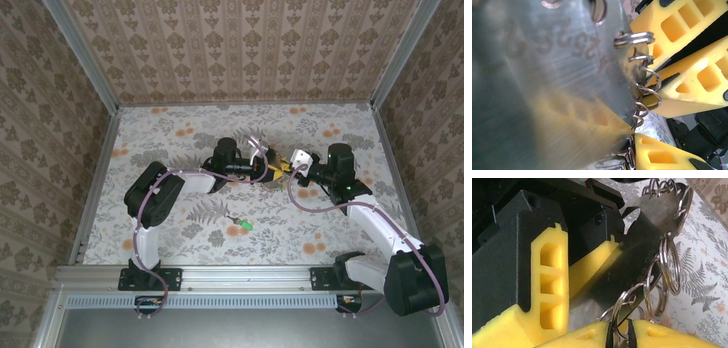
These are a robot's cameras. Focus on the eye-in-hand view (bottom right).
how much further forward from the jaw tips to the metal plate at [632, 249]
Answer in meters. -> The metal plate at [632, 249]: 0.042 meters.
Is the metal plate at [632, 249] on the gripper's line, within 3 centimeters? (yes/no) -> yes
